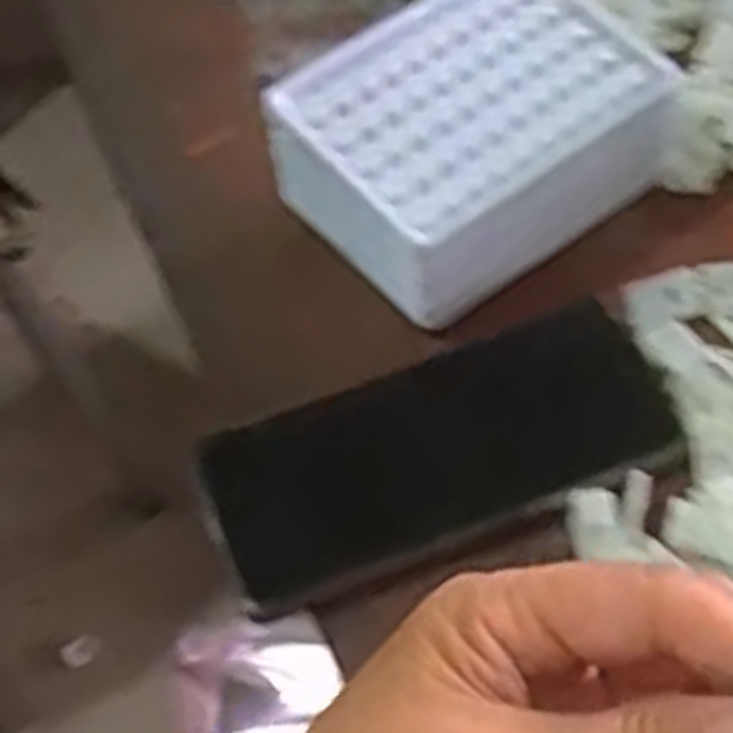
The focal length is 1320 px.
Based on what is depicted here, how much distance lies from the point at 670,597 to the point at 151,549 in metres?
1.13

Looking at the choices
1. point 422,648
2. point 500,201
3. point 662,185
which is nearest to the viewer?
point 422,648

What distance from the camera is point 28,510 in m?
1.36

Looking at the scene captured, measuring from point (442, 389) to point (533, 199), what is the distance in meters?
0.08

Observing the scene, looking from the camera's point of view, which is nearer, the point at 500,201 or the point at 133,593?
the point at 500,201

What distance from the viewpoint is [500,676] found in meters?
0.27

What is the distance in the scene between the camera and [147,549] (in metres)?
1.35

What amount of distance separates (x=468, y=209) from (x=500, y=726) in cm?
24.9

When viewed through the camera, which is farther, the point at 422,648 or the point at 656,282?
the point at 656,282

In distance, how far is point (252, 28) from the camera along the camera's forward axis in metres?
0.64

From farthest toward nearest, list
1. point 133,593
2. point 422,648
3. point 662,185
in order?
point 133,593 > point 662,185 > point 422,648

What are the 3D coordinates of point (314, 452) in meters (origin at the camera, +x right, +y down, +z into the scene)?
(-0.019, 0.032, 0.494)

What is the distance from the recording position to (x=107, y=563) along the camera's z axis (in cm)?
135.2

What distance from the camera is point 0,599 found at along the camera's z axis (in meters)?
1.34

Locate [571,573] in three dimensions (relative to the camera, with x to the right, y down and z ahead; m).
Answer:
(0.044, 0.045, 0.279)

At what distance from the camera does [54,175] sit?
5.790 ft

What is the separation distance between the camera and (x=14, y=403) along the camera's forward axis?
1.36 metres

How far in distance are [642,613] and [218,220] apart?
1.150ft

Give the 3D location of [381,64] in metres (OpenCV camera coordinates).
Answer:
(0.006, -0.117, 0.515)

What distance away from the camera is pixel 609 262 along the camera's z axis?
0.53 m

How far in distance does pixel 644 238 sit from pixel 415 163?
107 mm

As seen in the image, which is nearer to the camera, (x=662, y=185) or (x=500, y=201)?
(x=500, y=201)

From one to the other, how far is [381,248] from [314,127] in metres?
0.06
